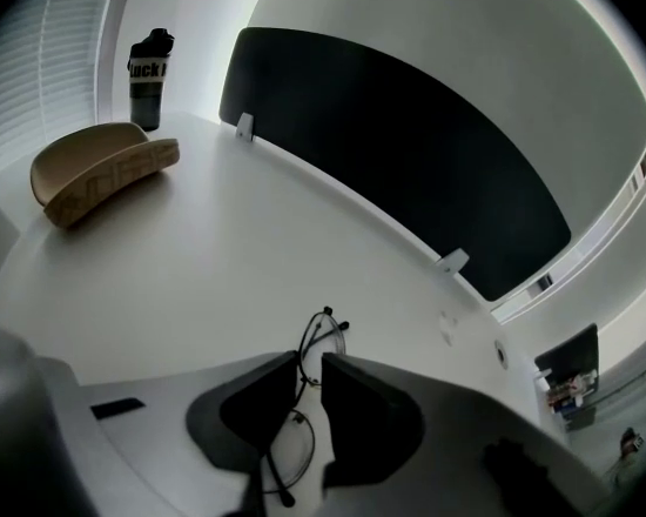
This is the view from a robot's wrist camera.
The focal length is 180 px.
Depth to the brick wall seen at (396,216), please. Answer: I'd need a view that shows the brick wall, and this one doesn't.
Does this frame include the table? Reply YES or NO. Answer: YES.
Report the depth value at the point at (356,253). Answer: It's about 23.5 cm away.
